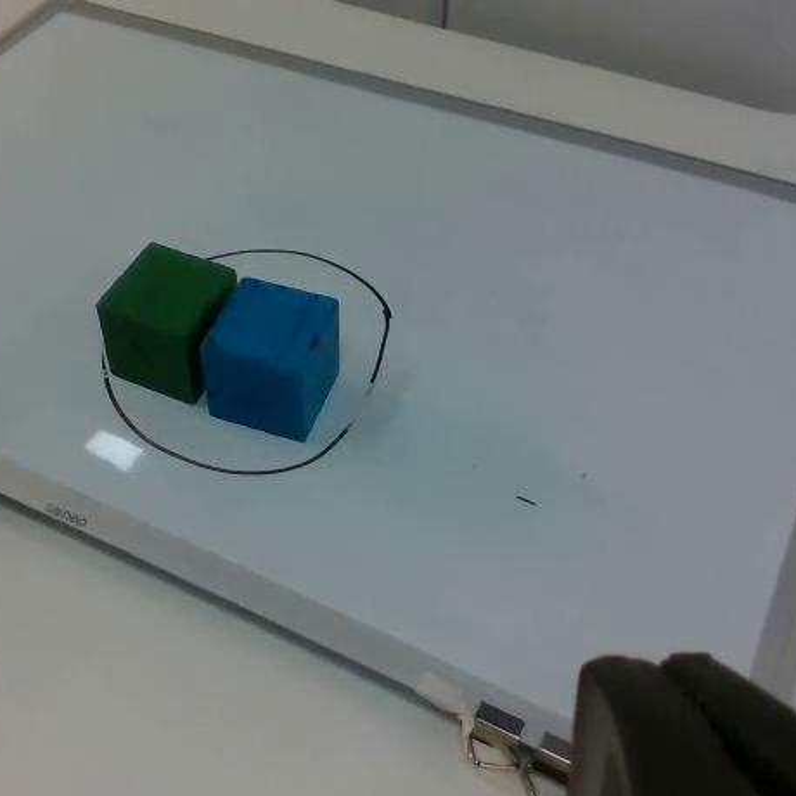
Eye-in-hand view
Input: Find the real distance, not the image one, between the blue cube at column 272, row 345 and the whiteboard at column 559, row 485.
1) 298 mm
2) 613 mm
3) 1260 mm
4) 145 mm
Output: 4
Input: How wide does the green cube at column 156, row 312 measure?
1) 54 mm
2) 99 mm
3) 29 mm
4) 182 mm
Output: 1
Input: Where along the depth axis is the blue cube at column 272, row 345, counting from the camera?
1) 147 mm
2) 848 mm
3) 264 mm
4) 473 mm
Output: 4
